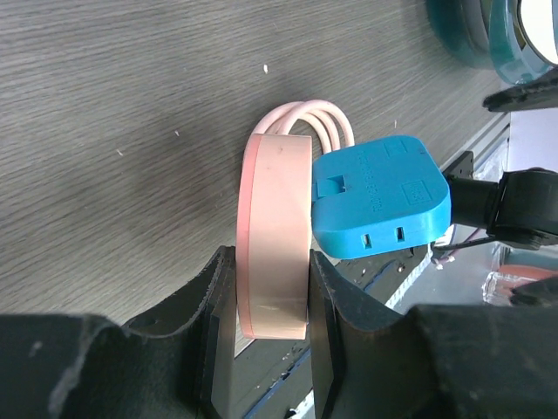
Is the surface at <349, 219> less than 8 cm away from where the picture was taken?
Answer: No.
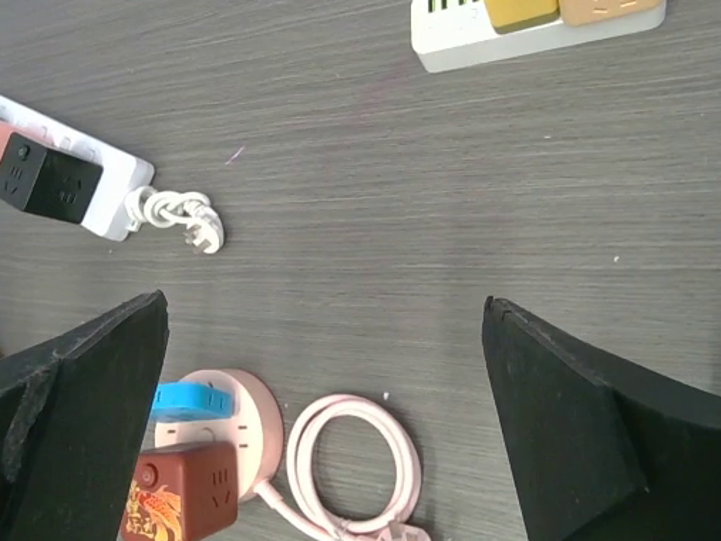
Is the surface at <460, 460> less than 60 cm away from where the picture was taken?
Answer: Yes.
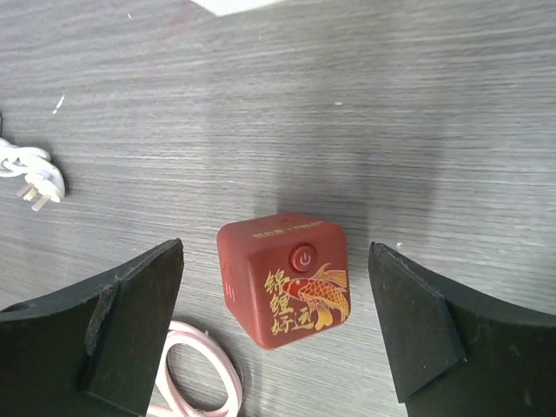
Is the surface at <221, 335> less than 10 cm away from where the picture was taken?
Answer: No.
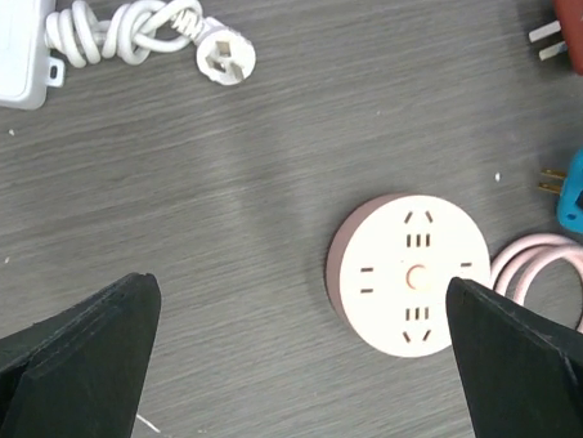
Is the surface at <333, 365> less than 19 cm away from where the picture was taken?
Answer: No.
